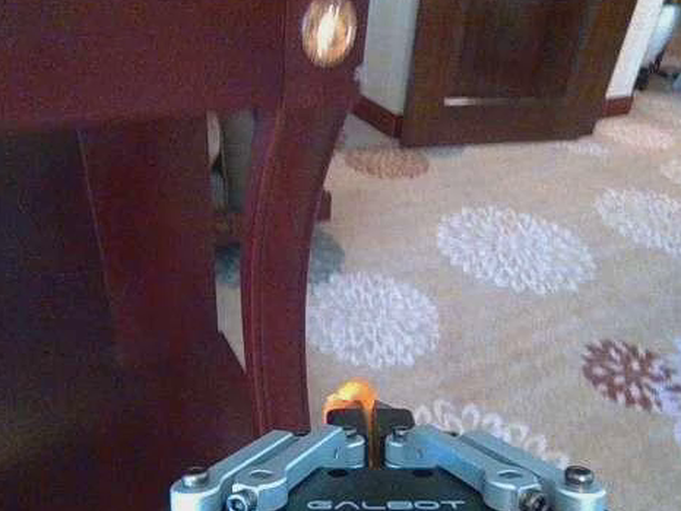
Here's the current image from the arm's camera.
1. What's the depth to the spot at pixel (501, 253)?
About 1.57 m.
2. Would you say the spot at pixel (512, 232) sits under 2.6 m away from the camera?
yep
3. What is the direct line distance between the spot at pixel (512, 232) and the spot at pixel (382, 16)?
My estimate is 0.98 m.
4. I'd like the distance from the camera to the spot at pixel (148, 421).
Looks like 0.90 m.
5. distance from camera to the spot at pixel (598, 41)?
2.15 m.
6. Can you tell how far the spot at pixel (164, 241) is from the camera?
Somewhere near 0.92 m.
7. I'm trying to figure out if the spot at pixel (408, 330) or the spot at pixel (382, 16) is closer to the camera. Which?
The spot at pixel (408, 330) is closer to the camera.
